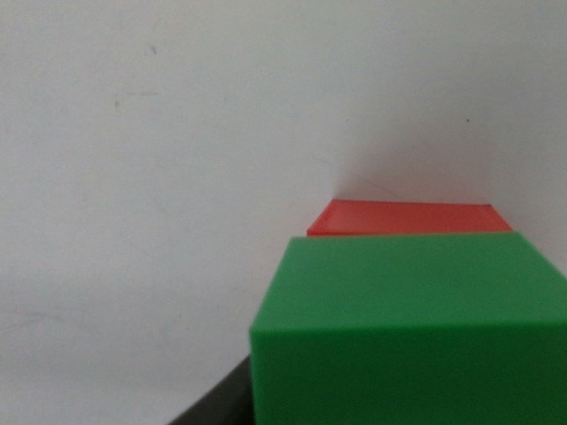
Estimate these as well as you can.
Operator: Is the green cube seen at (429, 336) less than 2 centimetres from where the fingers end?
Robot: no
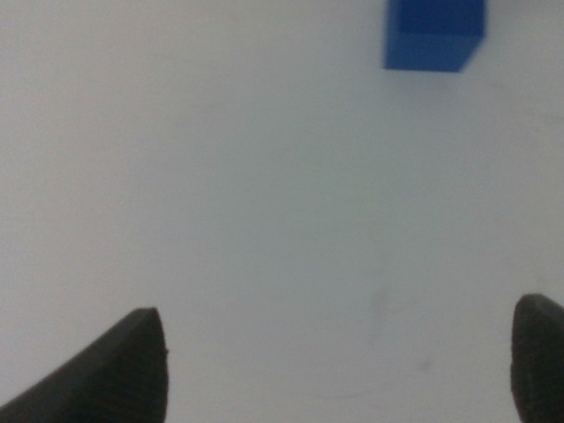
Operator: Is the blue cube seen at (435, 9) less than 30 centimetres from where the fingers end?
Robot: yes
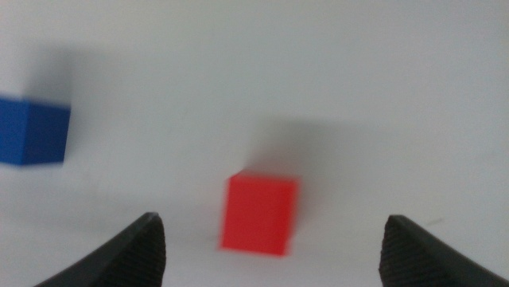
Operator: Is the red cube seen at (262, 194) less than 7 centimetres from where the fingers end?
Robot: no
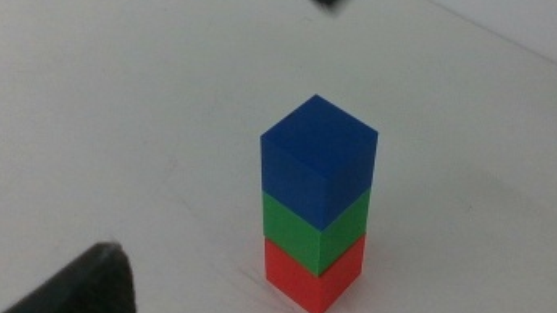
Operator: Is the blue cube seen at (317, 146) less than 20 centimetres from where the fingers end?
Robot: no
